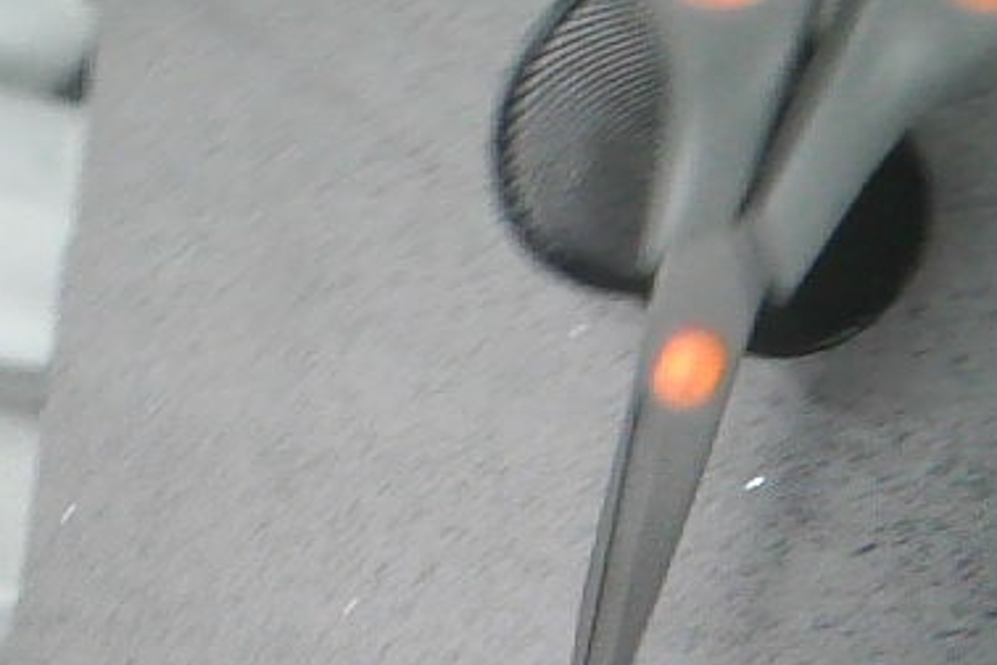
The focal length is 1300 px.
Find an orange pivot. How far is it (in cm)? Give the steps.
Position in the image: (692, 368)
Endpoints: (670, 408), (708, 333)
Apparent size = √((708 − 670)² + (408 − 333)²) = 84 px
Actual size ≈ 1.4 cm
Depth = focal length × actual size ÷ apparent size = 1300 × 1.4 ÷ 84 = 21.7 cm
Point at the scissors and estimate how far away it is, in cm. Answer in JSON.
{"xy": [808, 46], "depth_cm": 18.1}
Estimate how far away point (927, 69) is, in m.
0.177
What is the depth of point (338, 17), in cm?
52.2
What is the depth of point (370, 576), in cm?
47.4
